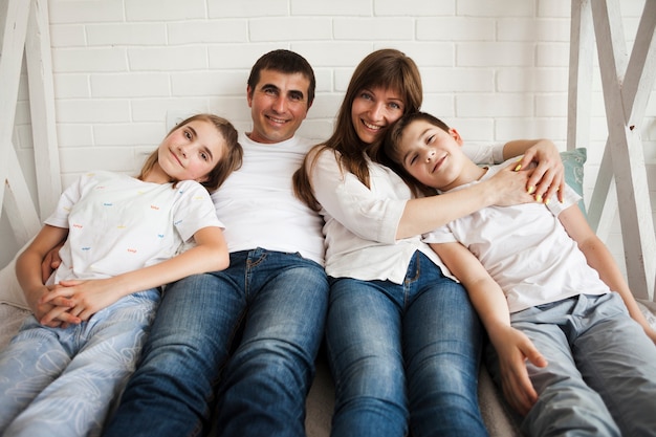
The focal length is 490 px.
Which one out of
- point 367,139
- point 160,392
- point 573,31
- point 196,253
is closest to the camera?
point 160,392

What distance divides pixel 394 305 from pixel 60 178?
149cm

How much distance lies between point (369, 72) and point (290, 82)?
0.28 m

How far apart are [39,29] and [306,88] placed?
1077mm

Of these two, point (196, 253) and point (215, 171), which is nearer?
point (196, 253)

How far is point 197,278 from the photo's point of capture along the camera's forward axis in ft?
4.18

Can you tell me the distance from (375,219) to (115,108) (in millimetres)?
1255

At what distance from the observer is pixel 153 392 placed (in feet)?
3.06

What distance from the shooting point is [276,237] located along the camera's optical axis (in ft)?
4.75

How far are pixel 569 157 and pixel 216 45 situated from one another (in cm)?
136

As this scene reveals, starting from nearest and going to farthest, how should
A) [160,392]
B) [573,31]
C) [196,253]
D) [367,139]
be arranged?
[160,392], [196,253], [367,139], [573,31]

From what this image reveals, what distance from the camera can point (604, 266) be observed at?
1312mm

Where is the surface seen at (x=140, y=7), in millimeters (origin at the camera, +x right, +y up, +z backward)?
(-721, 812, -1886)

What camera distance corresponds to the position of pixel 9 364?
3.37 feet

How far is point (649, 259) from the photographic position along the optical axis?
1.62 meters

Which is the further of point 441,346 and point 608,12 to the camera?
point 608,12

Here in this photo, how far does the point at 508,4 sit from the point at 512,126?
0.47 m

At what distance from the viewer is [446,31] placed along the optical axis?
191cm

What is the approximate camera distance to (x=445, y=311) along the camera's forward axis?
3.86ft

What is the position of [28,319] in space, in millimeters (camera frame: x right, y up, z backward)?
(-749, -252, -1224)

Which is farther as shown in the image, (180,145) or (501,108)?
(501,108)

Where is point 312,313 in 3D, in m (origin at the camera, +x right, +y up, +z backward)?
(-0.04, -0.23, -1.19)

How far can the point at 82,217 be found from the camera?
1.37 metres
